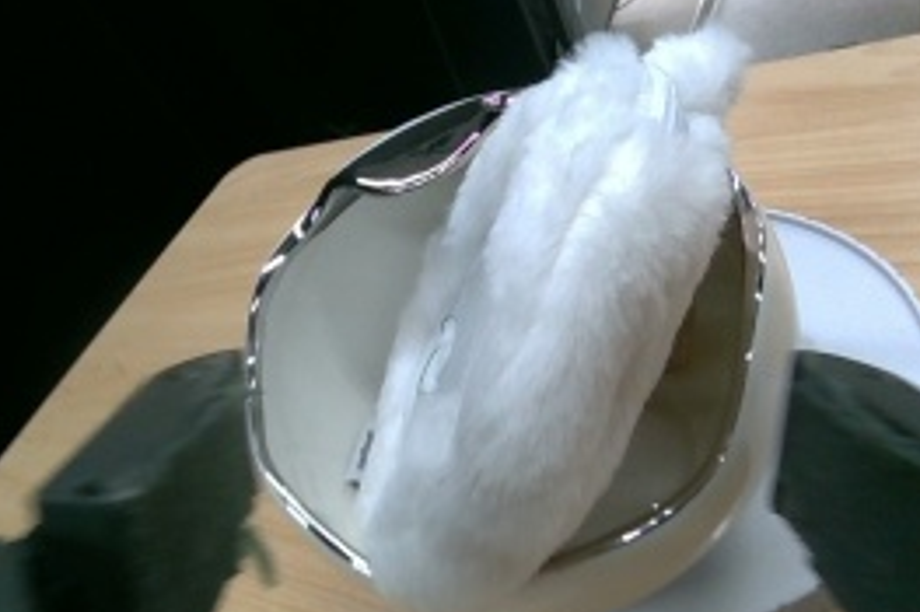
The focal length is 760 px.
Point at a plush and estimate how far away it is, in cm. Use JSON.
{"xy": [575, 243], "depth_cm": 11.0}
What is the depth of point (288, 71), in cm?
127.7
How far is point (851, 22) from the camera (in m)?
1.446
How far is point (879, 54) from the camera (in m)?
0.321
